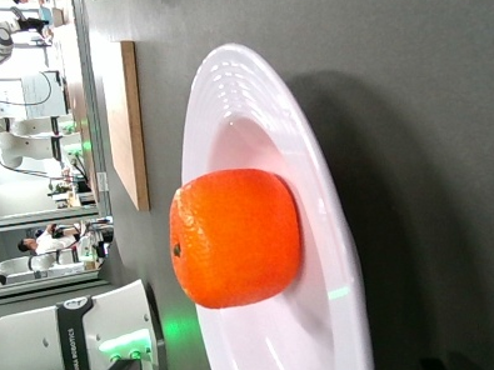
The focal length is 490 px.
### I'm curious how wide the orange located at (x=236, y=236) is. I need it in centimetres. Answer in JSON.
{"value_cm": 6.2}

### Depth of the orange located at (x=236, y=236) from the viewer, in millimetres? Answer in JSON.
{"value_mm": 211}

